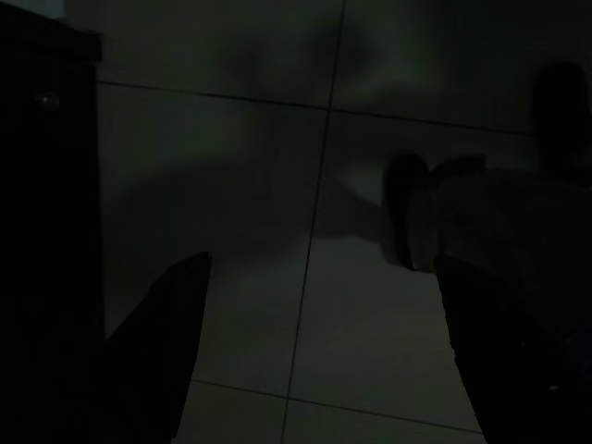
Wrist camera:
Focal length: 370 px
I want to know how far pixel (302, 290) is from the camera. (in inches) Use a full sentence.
From the viewpoint of this photo, pixel (302, 290) is 24.7 inches away.

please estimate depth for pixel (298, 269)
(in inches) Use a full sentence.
The estimated depth of pixel (298, 269) from the camera is 24.2 inches.

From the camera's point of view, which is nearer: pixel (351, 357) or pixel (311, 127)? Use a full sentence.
Comparing pixel (351, 357) with pixel (311, 127), the nearer to the camera is pixel (311, 127).

